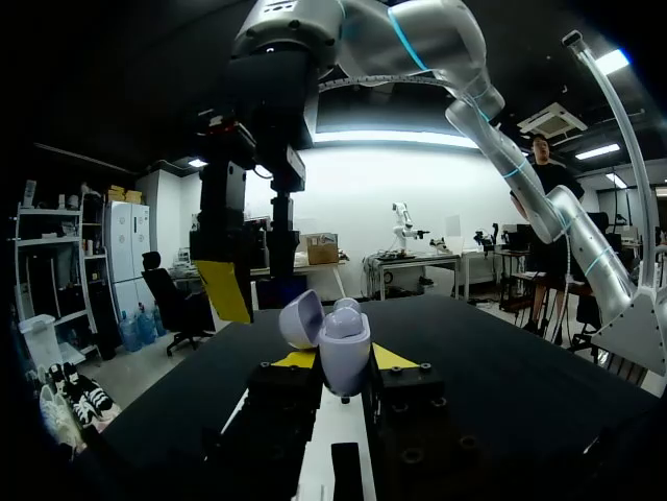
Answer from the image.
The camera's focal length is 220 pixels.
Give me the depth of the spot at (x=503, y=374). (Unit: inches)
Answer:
9.0 in
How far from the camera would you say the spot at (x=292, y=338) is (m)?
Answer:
0.092 m
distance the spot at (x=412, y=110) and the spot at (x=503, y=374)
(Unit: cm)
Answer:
350.4 cm
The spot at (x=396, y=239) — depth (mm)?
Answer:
3118 mm
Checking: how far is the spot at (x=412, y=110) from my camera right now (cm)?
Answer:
262.4 cm
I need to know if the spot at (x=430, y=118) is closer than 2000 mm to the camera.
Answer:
nope
